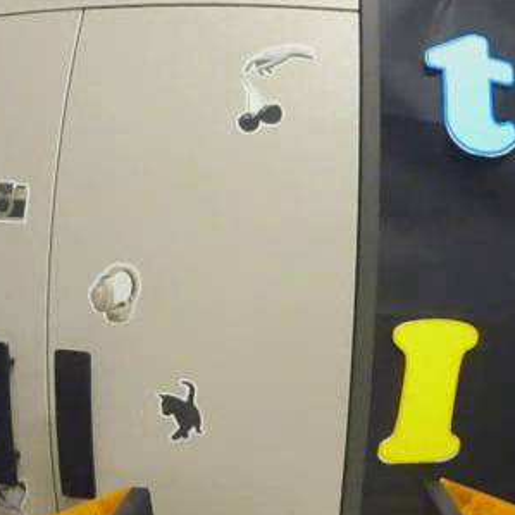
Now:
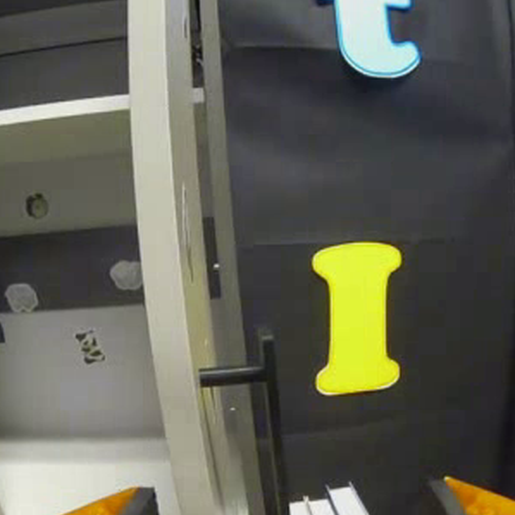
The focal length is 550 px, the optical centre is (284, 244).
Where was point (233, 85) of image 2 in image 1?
hidden
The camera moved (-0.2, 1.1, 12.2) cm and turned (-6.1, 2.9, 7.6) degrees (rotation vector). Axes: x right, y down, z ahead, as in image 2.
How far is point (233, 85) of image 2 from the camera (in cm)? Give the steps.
Match in image 1: hidden, so can't triangulate
Depth: about 86.5 cm
